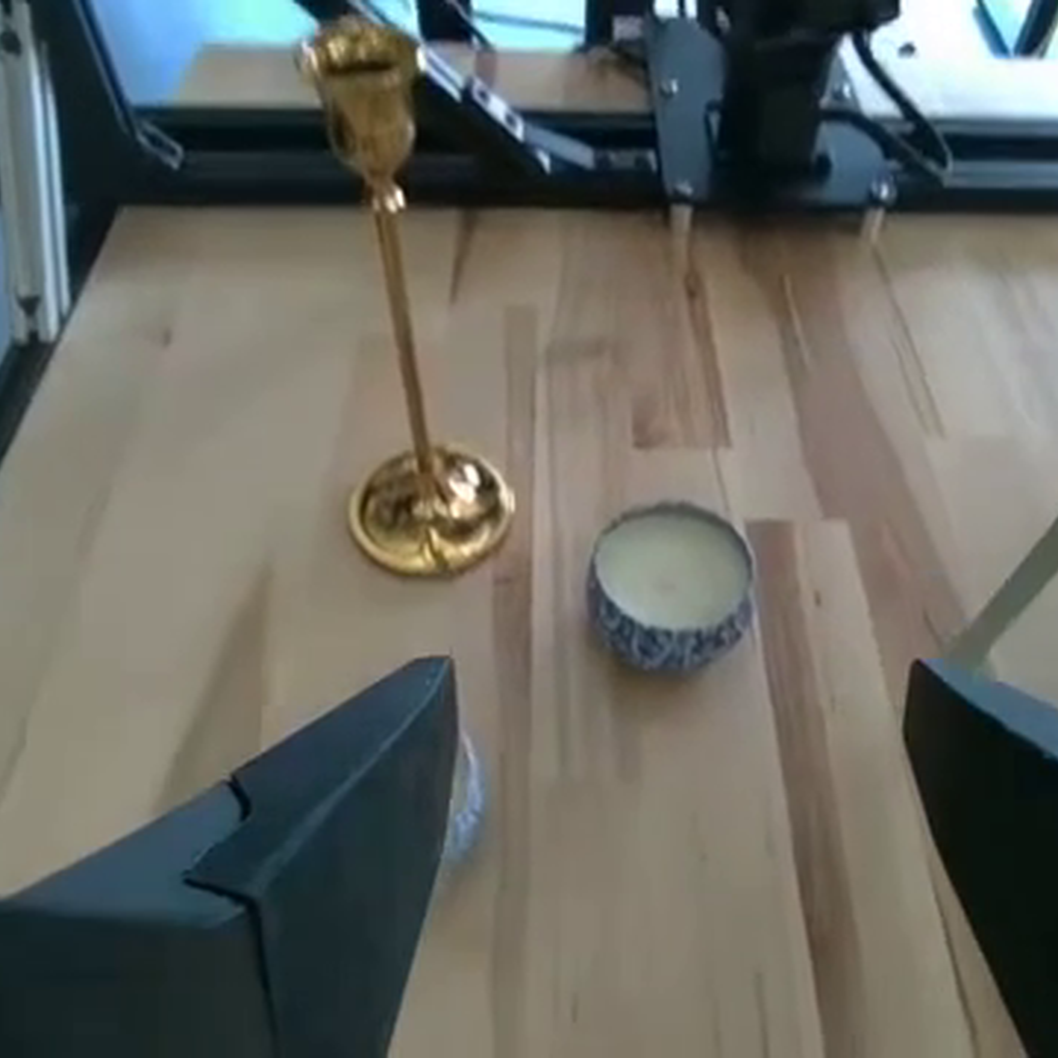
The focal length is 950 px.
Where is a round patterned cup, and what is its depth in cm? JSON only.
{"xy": [671, 559], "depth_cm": 34.8}
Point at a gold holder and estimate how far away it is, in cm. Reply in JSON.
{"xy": [430, 504], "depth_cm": 38.1}
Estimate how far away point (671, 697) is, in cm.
34.7
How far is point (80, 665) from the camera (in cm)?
34.5
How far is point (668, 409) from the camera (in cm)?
43.7
